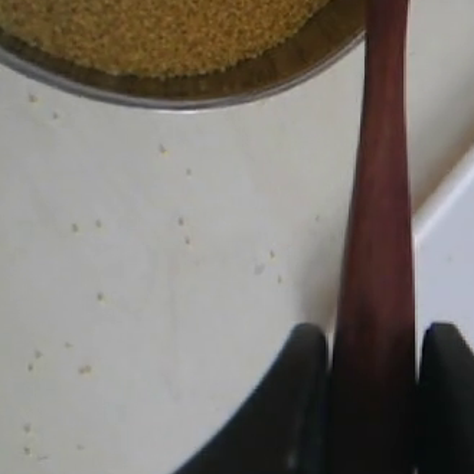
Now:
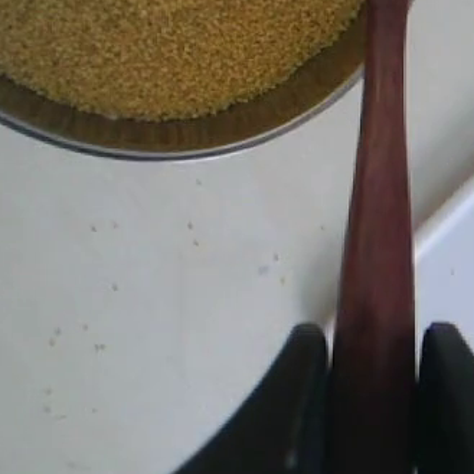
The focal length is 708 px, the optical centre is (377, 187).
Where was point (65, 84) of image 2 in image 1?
[61, 33]
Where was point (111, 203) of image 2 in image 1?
[94, 198]
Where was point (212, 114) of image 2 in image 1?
[220, 70]
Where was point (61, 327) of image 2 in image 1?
[40, 348]
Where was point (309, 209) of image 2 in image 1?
[305, 198]
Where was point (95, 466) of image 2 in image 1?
out of view
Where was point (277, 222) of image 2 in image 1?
[273, 213]
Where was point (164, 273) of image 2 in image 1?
[155, 276]
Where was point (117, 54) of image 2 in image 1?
out of view
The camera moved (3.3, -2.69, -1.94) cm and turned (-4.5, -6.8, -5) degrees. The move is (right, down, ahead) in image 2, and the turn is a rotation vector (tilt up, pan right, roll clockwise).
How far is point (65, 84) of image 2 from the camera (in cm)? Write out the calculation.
Same point in image 1: (61, 33)
Lens distortion: small
Corrected for the turn = (61, 33) rotated by (4.5, 6.8, 5) degrees = (168, -41)
Parallax in y = -41 - 84 = -125 px
Pixels from centre = -41 - 187 = -228 px
Depth = (focal length * move down - pixels from centre * move ahead) / parallax = (708 * (-2.69) - (-228) * (-1.94)) / (-125) = (-1904.52 - 442.32) / (-125) = -2346.84 / (-125) = 18.8 cm
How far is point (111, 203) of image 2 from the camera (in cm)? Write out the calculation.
Same point in image 1: (94, 198)
Lens distortion: small
Corrected for the turn = (94, 198) rotated by (4.5, 6.8, 5) degrees = (189, 123)
Parallax in y = 123 - 203 = -80 px
Pixels from centre = 123 - 187 = -64 px
Depth = (focal length * move down - pixels from centre * move ahead) / parallax = (708 * (-2.69) - (-64) * (-1.94)) / (-80) = (-1904.52 - 124.16) / (-80) = -2028.68 / (-80) = 25.4 cm
